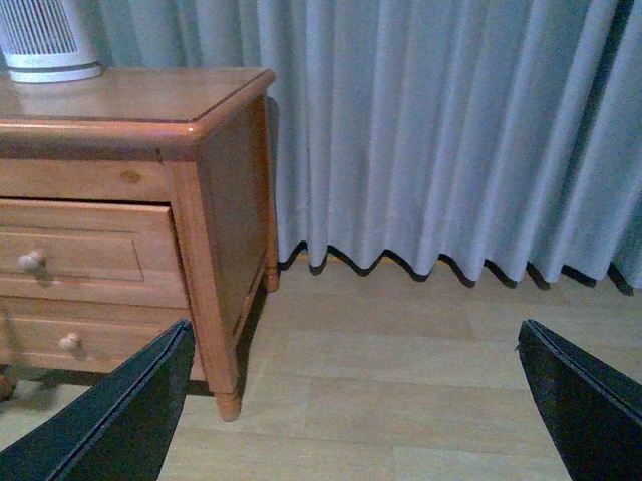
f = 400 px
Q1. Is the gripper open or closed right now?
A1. It is open.

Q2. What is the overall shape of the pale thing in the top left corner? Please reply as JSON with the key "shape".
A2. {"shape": "cylinder"}

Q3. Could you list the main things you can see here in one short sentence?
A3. There is a wooden cabinet with drawers, a ribbed white object on top of it, a blue-gray curtain, a pale wood floor and two dark gripper fingers.

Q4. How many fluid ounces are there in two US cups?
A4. Two US cups hold 16 US fluid ounces.

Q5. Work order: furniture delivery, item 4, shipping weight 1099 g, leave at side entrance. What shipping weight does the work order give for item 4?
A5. 1099 g

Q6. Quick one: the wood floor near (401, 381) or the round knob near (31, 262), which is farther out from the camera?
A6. The wood floor.

